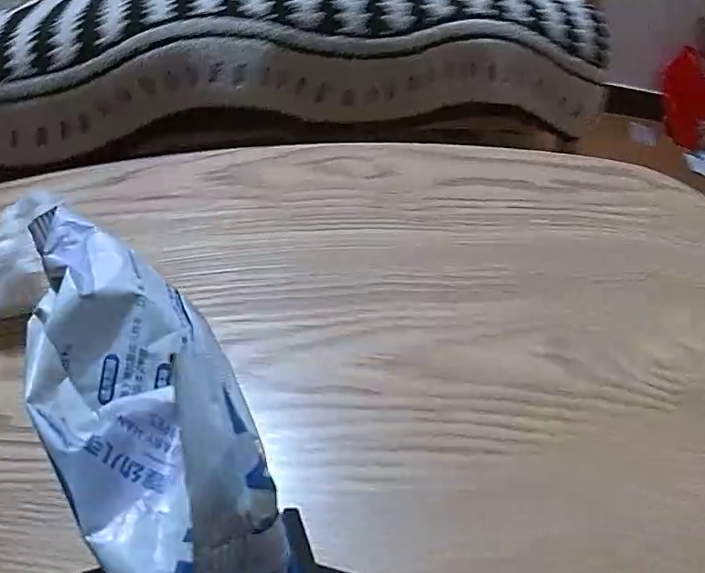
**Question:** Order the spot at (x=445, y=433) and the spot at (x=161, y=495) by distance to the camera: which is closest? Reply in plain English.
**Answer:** Looks like the spot at (x=161, y=495).

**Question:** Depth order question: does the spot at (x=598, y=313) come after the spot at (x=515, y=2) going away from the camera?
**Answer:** No.

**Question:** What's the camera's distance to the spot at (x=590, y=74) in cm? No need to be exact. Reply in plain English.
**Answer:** The spot at (x=590, y=74) sits about 81 centimeters away.

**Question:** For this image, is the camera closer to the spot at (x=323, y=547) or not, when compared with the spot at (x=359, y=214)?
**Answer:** Yes.

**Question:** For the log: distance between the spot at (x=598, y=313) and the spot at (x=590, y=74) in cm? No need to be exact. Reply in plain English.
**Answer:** Close to 70 centimeters.

